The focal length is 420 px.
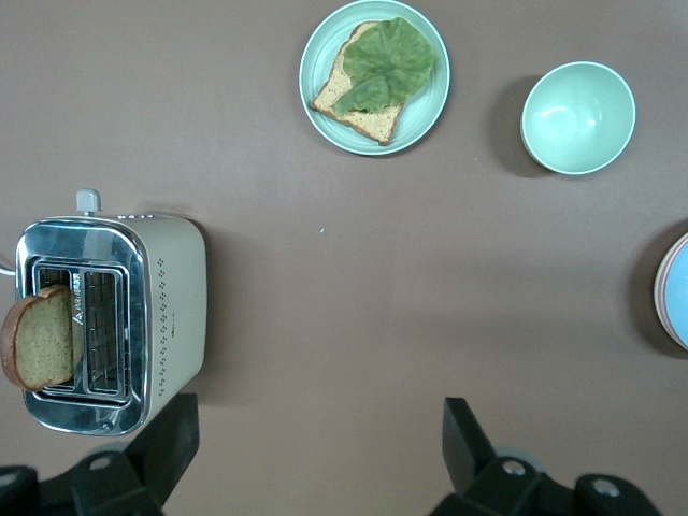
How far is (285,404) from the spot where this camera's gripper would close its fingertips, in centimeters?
50.4

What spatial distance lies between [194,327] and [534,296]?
47.8 centimetres

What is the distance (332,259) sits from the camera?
603 millimetres

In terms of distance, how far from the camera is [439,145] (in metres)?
0.574

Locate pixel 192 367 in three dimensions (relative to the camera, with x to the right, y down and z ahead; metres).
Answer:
(-0.215, 0.145, 0.578)

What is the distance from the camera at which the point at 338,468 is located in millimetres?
644

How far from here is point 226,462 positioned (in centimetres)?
65.6

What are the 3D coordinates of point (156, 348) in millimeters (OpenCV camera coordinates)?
(-216, 98, 470)

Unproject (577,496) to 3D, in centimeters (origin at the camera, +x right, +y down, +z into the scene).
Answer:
(5.4, 5.5, 9.7)

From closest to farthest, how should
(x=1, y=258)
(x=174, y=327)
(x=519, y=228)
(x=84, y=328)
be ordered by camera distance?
1. (x=84, y=328)
2. (x=174, y=327)
3. (x=519, y=228)
4. (x=1, y=258)

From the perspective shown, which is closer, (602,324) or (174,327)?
(174,327)

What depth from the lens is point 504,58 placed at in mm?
555

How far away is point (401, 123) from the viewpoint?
566mm

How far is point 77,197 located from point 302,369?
0.372 m

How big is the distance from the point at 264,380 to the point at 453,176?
1.337 ft

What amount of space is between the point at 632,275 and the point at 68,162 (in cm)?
83.0

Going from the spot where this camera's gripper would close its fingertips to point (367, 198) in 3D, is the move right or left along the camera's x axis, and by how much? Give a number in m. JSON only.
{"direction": "right", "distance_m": 0.038}

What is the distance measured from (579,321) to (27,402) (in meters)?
0.711

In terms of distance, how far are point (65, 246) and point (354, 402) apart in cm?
43.0

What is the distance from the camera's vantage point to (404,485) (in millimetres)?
641

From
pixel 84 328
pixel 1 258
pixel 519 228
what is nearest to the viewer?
pixel 84 328

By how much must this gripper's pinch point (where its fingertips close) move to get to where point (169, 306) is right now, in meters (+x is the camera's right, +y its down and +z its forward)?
(-0.200, -0.010, 0.327)

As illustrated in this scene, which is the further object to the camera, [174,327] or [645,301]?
[645,301]

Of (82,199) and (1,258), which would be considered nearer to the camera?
(82,199)

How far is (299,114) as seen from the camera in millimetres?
581

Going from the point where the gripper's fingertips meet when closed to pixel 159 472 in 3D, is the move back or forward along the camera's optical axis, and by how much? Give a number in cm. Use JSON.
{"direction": "back", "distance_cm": 4.3}

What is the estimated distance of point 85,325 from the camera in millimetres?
456
